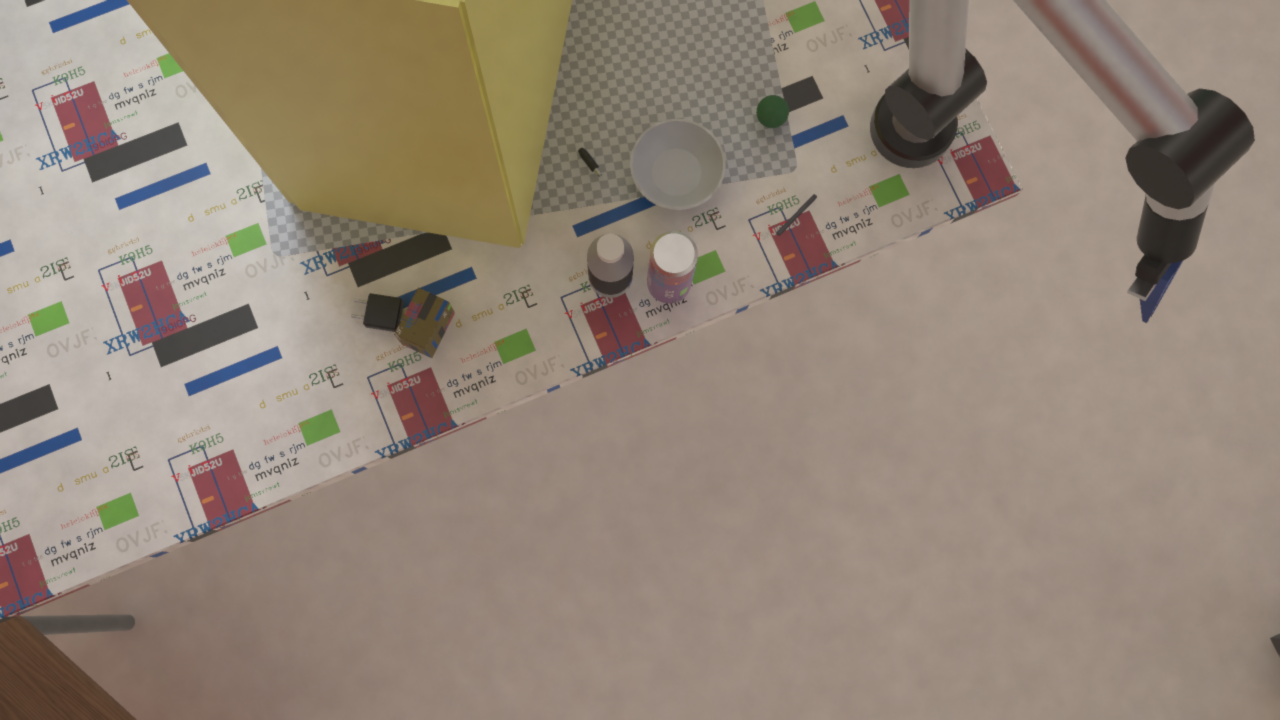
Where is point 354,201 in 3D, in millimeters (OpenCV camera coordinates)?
(-327, -181, 1482)

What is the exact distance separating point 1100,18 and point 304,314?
36.59 inches

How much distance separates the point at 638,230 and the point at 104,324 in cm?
64.3

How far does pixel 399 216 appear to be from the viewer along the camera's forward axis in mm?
1512

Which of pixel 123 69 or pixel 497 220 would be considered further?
pixel 123 69

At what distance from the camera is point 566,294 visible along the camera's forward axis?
1.55 metres

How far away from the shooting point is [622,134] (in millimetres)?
1588

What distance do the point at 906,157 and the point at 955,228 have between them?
880 millimetres

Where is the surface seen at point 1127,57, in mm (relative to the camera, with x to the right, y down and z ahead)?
(443, -275, 1176)

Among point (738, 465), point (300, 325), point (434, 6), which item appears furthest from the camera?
point (738, 465)

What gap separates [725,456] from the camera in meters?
2.31

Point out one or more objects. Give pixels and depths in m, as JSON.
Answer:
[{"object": "box", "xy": [424, 322], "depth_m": 1.479}]

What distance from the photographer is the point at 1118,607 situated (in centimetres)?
227.3

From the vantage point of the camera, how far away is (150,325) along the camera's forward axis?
1.53 meters

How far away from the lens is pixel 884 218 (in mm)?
1575

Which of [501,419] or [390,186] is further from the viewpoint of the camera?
[501,419]

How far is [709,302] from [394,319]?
0.37 meters

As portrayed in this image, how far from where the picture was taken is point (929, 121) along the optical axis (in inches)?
56.79
